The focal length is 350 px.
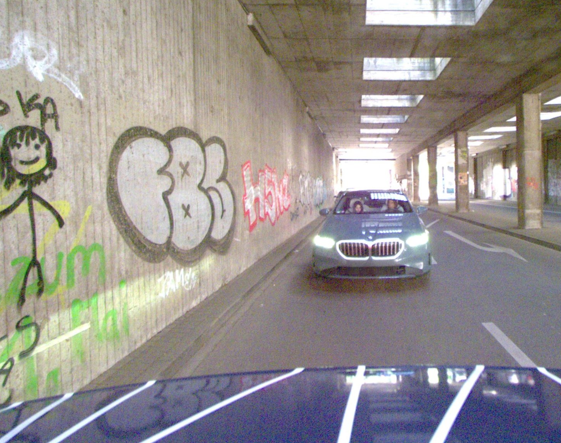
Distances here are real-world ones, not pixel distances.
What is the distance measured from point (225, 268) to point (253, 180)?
217 centimetres

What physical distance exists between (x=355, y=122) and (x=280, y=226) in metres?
9.66

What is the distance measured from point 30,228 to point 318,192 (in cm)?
1623

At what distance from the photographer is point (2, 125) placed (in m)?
2.50

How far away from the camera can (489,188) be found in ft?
105

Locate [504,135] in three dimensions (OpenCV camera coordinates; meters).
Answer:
(15.34, -5.78, 20.87)

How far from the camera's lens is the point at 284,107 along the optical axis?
1037 centimetres

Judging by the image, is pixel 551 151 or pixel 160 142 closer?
pixel 160 142

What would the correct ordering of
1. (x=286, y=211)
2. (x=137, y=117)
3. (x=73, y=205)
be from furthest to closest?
1. (x=286, y=211)
2. (x=137, y=117)
3. (x=73, y=205)

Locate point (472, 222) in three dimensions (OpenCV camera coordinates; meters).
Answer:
(7.50, 0.11, 12.42)

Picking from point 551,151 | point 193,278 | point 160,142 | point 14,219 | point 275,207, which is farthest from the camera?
point 551,151

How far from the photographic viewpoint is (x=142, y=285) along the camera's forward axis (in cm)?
390

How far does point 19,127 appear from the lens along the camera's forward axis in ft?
8.62

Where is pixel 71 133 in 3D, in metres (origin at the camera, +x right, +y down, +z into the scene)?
(-1.51, -0.68, 3.03)

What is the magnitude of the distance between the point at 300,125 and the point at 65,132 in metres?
10.7

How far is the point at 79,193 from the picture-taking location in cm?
312

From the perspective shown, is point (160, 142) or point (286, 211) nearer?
point (160, 142)

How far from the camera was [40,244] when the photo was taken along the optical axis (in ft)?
9.13

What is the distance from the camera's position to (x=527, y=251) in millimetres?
7280

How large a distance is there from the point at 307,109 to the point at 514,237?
30.9 ft

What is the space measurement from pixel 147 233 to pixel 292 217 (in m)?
7.74

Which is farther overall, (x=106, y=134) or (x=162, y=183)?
(x=162, y=183)

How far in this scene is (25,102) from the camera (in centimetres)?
266
